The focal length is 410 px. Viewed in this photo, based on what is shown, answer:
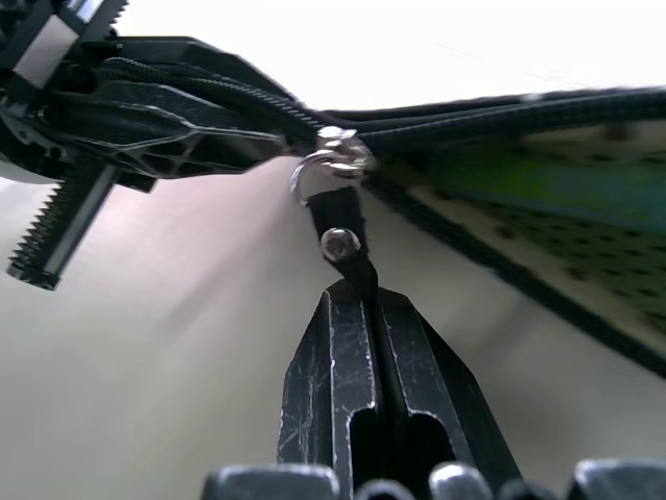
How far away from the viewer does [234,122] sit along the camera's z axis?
95 mm

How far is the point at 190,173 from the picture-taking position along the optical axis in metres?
0.113

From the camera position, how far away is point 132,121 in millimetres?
102

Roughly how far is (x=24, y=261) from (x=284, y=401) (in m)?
0.107

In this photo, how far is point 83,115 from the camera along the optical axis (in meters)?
0.108

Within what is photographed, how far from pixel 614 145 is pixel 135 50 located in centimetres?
11.1

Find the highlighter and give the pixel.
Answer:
[568, 188]

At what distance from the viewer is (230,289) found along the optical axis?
0.560ft

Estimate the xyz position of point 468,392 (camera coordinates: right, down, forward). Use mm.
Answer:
(22, 22, 63)

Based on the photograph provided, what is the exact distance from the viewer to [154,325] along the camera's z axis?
0.559 ft

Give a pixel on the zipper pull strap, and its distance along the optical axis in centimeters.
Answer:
(348, 234), 8.0 centimeters

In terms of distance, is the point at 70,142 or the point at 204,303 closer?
the point at 70,142

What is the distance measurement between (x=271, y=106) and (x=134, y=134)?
0.038 metres

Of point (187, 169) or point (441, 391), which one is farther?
point (187, 169)

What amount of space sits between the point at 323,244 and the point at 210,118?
0.137ft

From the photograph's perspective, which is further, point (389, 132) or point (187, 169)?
point (187, 169)

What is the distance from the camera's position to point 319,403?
0.060m

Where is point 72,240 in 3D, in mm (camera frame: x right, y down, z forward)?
(-82, -3, 131)

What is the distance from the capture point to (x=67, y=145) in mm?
121
